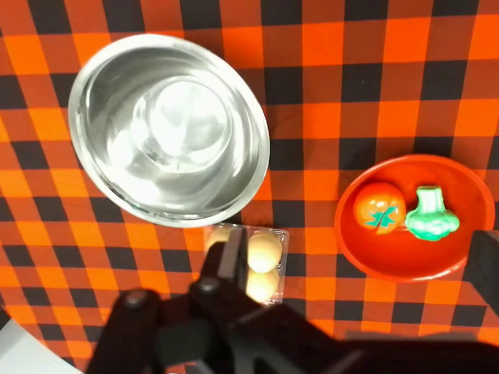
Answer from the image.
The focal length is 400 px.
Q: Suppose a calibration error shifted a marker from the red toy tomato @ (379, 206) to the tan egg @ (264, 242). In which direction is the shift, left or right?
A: left
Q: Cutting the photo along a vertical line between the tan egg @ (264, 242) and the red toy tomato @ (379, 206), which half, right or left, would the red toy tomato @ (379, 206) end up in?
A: right
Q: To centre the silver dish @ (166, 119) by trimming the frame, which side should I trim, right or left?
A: right
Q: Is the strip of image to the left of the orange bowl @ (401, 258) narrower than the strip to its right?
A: no
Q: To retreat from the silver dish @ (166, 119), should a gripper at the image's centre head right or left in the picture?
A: right
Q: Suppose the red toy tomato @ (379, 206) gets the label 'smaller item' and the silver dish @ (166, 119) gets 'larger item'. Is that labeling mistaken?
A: no
